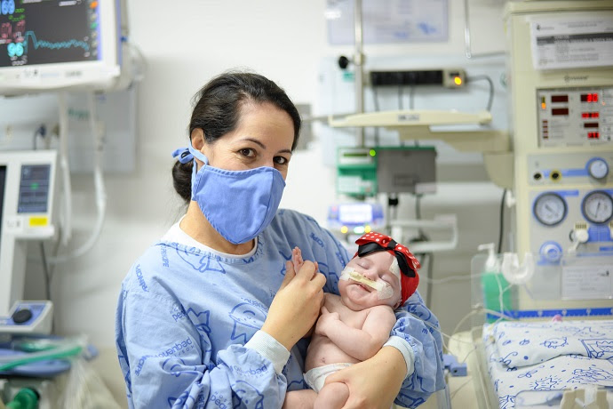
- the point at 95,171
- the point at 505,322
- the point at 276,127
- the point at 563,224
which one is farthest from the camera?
the point at 95,171

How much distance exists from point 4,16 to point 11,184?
729mm

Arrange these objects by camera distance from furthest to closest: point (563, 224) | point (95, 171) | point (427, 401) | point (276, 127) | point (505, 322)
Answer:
1. point (95, 171)
2. point (563, 224)
3. point (505, 322)
4. point (427, 401)
5. point (276, 127)

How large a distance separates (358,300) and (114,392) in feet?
5.74

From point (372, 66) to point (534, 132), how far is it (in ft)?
2.99

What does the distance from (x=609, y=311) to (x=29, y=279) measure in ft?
8.62

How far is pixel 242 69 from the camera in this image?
5.29 ft

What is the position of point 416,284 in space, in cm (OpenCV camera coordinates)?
(27, 19, 153)

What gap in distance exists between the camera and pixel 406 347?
135 cm

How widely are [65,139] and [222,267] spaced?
1806 mm

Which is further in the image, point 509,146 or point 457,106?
point 457,106

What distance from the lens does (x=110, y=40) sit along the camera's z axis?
260cm

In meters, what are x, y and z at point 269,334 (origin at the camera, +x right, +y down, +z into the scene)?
(-0.07, 0.25, 1.22)

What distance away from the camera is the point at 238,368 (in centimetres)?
117

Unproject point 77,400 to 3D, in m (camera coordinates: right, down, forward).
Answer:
(-0.84, 0.72, 2.33)

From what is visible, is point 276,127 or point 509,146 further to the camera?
point 509,146

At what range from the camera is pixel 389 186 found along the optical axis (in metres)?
2.80

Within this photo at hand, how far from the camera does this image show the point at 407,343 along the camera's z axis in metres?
1.36

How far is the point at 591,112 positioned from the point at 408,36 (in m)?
0.98

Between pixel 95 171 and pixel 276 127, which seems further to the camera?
pixel 95 171

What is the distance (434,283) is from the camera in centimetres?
300

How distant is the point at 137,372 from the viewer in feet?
3.84

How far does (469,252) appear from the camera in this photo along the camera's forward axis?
9.84 feet
